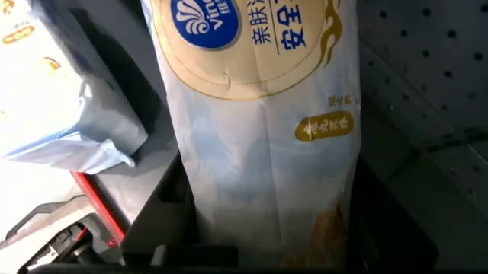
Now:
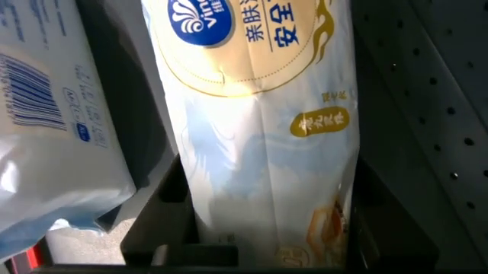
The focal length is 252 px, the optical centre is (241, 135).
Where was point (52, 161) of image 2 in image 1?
[101, 89]
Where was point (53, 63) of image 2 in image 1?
[84, 50]
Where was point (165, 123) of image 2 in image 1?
[157, 89]
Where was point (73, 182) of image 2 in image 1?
[113, 105]
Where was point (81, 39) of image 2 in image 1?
[90, 43]
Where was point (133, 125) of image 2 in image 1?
[135, 95]
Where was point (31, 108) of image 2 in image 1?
[84, 65]
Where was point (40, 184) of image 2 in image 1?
[99, 97]
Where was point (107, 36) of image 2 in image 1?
[103, 44]
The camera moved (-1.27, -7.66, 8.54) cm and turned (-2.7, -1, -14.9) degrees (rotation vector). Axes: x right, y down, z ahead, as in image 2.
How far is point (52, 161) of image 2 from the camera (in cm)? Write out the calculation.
Match in image 1: (101, 89)
Lens distortion: small
Without the rotation = (101, 89) rotated by (2.7, 1, 14.9) degrees = (123, 43)
Disparity in y = 43 - 161 = -118 px
Pixels from centre = 43 - 135 = -92 px
Depth = (focal length × move down - pixels from centre × move ahead) / disparity = (252 × (-7.66) - (-92) × 8.54) / (-118) = (-1930.32 - (-785.68)) / (-118) = -1144.64 / (-118) = 9.7 cm
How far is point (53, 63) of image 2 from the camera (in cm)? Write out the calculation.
Match in image 1: (84, 50)
Lens distortion: small
Without the rotation = (84, 50) rotated by (2.7, 1, 14.9) degrees = (116, 0)
Disparity in x = 116 - 53 = 63 px
Pixels from centre = 116 - 241 = -125 px
Depth = (focal length × move right - pixels from centre × move ahead) / disparity = (252 × (-1.27) - (-125) × 8.54) / 63 = (-320.04 - (-1067.5)) / 63 = 747.46 / 63 = 11.9 cm
